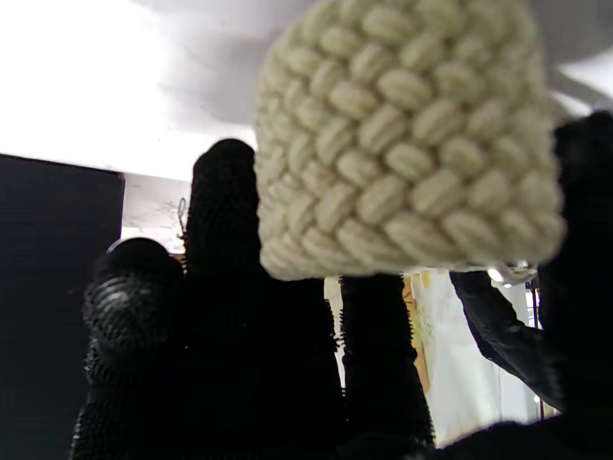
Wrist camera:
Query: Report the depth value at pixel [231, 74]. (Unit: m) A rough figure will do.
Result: Approx. 0.09m
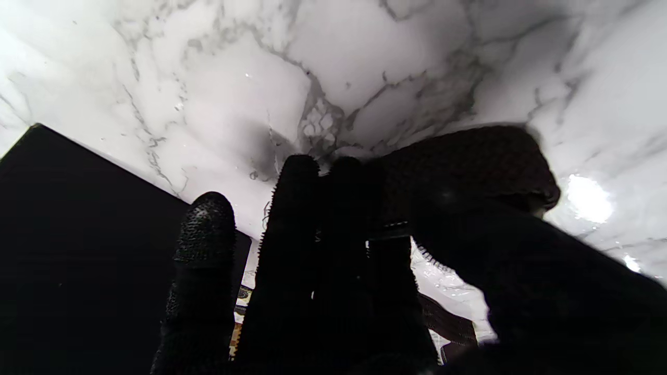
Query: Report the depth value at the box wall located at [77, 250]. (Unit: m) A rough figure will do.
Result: Approx. 0.14m
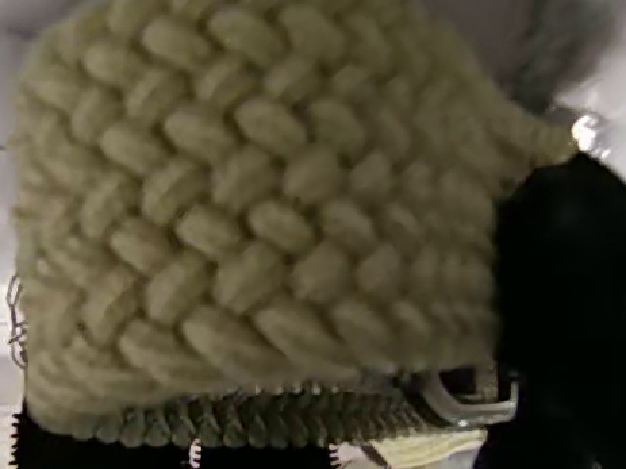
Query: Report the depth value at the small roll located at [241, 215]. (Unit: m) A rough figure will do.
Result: Approx. 0.06m
